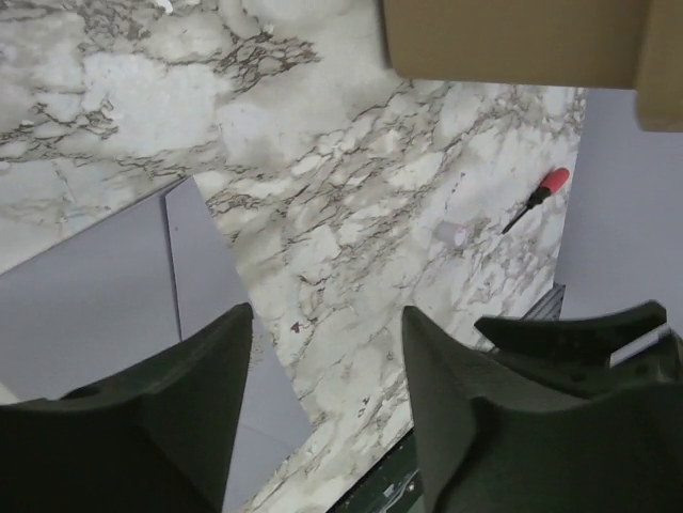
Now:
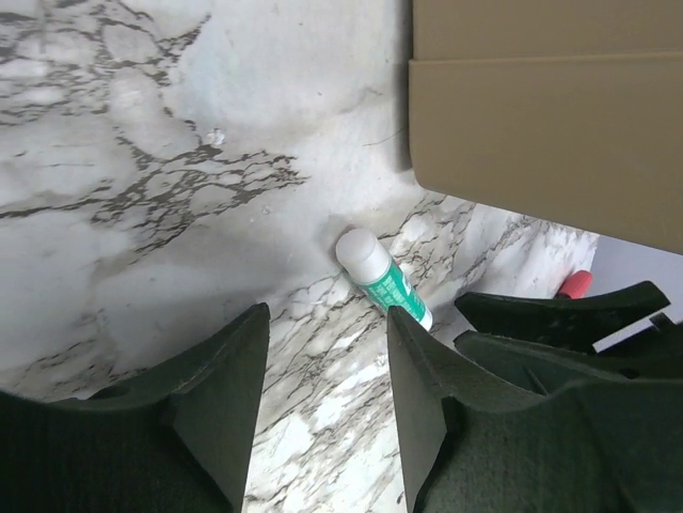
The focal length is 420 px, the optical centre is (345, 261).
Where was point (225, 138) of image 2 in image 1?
[274, 28]
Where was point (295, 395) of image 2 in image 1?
[325, 211]
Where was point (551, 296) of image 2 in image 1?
[532, 190]
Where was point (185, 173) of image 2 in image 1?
[255, 48]
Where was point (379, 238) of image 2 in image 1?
[372, 107]
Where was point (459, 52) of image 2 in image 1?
out of view
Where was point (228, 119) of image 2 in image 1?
[275, 16]
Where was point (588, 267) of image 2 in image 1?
[570, 169]
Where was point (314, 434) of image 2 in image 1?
[340, 246]
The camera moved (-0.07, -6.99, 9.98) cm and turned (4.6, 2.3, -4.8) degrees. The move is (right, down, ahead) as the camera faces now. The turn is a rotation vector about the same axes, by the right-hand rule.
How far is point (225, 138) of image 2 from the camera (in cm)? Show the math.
Match in image 1: (274, 28)
Lens distortion: small
With the camera's turn undone = (274, 28) rotated by (-4.6, -2.3, 4.8) degrees = (278, 63)
Shift in y = 63 - 138 = -75 px
Pixels from centre = 63 - 261 = -198 px
Depth = (focal length * move down - pixels from centre * move ahead) / shift = (420 * (-6.99) - (-198) * 9.98) / (-75) = (-2935.8 - (-1976.04)) / (-75) = -959.76 / (-75) = 12.8 cm
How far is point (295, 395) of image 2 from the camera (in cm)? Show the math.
Match in image 1: (325, 211)
Lens distortion: small
With the camera's turn undone = (325, 211) rotated by (-4.6, -2.3, 4.8) degrees = (311, 243)
Shift in y = 243 - 395 = -152 px
Pixels from centre = 243 - 261 = -18 px
Depth = (focal length * move down - pixels from centre * move ahead) / shift = (420 * (-6.99) - (-18) * 9.98) / (-152) = (-2935.8 - (-179.64)) / (-152) = -2756.16 / (-152) = 18.1 cm
